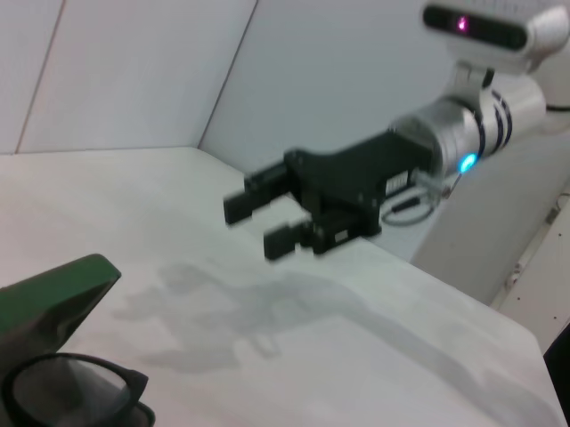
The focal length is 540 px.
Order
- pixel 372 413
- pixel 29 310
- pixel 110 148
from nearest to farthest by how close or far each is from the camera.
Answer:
pixel 29 310 < pixel 372 413 < pixel 110 148

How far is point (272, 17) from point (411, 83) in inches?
9.27

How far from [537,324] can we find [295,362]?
1.62m

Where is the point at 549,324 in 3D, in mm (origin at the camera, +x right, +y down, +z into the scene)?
(875, 351, 1771)

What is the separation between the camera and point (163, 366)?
0.34 meters

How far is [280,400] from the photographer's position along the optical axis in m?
0.36

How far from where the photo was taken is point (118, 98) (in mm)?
630

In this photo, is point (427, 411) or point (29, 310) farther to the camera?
point (427, 411)

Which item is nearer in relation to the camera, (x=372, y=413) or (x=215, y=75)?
(x=372, y=413)

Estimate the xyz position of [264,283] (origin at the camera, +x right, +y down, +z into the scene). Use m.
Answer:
(-0.015, 0.066, 0.525)

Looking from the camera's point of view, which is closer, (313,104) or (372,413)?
(372,413)

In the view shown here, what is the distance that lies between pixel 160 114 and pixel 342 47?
28.5 cm

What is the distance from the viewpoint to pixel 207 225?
59.6 cm

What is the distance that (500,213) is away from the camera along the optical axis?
71.75 inches

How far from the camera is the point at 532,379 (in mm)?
603

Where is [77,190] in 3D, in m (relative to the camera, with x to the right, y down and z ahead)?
(-0.194, -0.024, 0.524)

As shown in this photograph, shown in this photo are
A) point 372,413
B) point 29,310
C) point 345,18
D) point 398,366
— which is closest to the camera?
point 29,310

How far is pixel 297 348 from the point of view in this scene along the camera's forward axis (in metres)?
0.44

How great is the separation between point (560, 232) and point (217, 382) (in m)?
1.70

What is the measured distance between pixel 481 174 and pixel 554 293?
44.6 centimetres

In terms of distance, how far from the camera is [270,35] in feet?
2.75

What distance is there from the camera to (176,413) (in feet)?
1.01

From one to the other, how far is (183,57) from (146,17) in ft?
0.38
